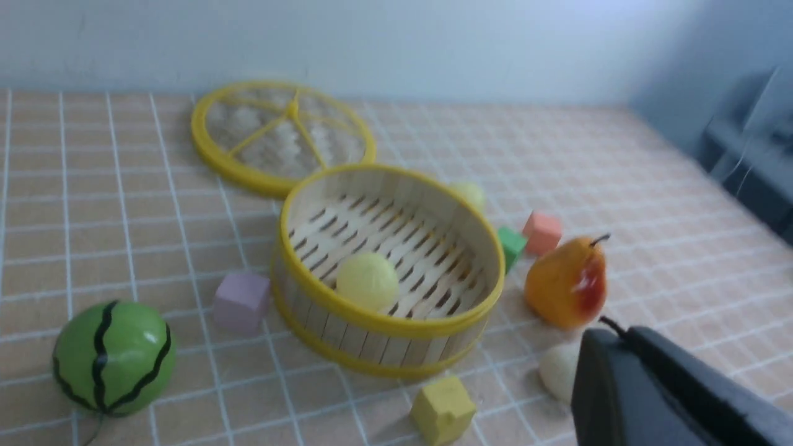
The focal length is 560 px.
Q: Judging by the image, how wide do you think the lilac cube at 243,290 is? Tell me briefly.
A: 4.3 centimeters
